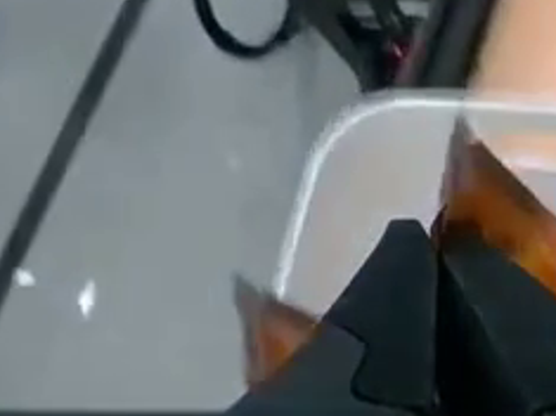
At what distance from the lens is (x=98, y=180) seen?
1.54 m

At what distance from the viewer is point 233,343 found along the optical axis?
1281 millimetres

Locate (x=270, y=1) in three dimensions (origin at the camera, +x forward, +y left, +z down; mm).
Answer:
(1414, 12, -387)

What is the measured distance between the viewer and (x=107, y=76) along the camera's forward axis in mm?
1620

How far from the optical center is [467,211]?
0.344ft

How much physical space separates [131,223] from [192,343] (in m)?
0.28

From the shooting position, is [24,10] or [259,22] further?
[24,10]

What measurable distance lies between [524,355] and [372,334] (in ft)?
0.04

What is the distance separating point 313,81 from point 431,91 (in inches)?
43.29

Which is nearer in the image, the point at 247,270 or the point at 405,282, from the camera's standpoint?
the point at 405,282

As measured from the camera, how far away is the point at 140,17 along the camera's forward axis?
64.20 inches

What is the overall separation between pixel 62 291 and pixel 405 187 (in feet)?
4.39

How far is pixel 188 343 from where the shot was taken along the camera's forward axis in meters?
1.33

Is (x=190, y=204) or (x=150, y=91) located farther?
(x=150, y=91)

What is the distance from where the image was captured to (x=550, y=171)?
225mm

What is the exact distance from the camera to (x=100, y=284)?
4.785ft

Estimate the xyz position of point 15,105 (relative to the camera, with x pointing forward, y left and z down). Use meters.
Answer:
(1.731, 0.572, -0.229)
